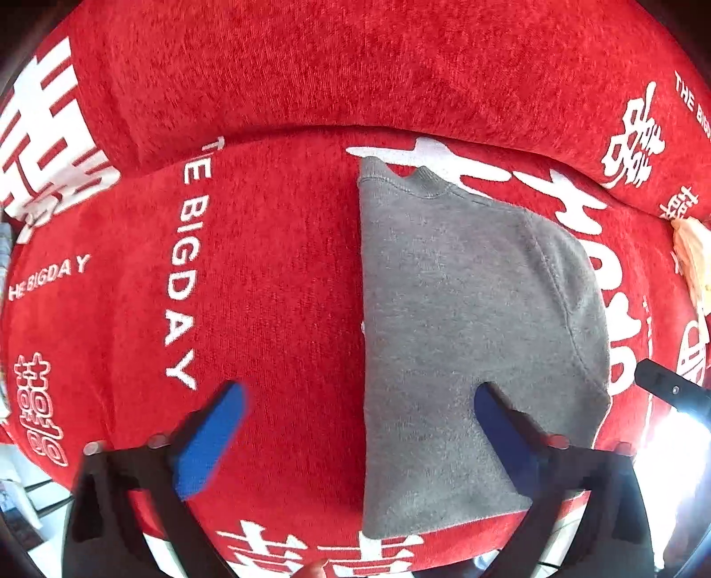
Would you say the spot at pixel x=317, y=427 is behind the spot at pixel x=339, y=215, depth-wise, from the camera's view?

no

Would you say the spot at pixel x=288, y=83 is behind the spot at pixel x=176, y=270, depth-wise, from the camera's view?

no

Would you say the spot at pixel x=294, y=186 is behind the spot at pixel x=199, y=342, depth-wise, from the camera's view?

yes

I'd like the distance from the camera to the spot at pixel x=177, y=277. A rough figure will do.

The camera is 22 centimeters from the spot at pixel x=177, y=277.

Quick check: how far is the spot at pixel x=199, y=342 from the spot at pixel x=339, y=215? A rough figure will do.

Roughly 17 centimeters.

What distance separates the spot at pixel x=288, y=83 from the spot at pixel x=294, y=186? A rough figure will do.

Close to 10 centimeters.

